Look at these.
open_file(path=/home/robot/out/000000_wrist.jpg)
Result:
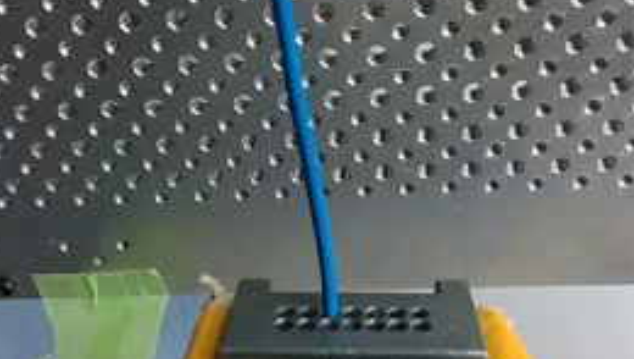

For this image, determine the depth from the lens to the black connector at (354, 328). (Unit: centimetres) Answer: 11.6 cm
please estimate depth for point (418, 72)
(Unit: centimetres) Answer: 31.0 cm
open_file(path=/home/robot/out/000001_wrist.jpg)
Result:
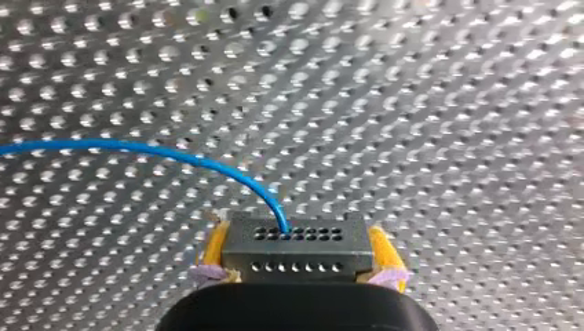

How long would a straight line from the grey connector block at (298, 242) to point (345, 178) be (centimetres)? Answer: 18.2 cm
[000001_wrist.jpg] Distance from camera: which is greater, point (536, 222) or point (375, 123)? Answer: point (536, 222)
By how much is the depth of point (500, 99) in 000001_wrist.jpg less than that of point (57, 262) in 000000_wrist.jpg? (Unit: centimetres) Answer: 12.2 cm
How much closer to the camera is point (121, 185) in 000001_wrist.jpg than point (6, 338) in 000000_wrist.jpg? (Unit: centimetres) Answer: 18.8 cm
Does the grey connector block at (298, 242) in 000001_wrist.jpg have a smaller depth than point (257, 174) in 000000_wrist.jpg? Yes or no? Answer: yes
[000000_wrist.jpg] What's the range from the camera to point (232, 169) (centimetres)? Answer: 34.8 cm
